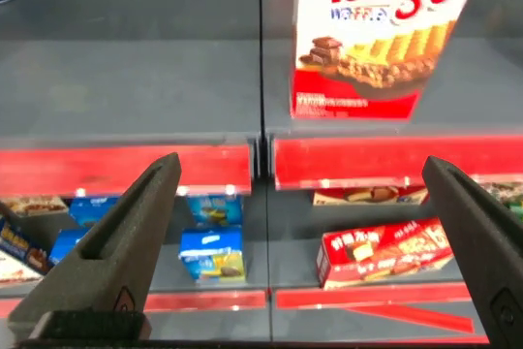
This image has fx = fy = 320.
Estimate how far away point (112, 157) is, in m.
0.246
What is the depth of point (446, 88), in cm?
28.4
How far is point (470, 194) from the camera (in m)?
0.100
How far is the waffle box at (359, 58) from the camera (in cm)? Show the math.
Actual span ≈ 9.6 cm
Endpoints: (294, 57), (437, 60)
Span in the image = √((437 - 294)² + (60 - 57)²) = 143 px
Depth = focal length × actual span / span in the image = 320 × 9.6 / 143 = 21.5 cm
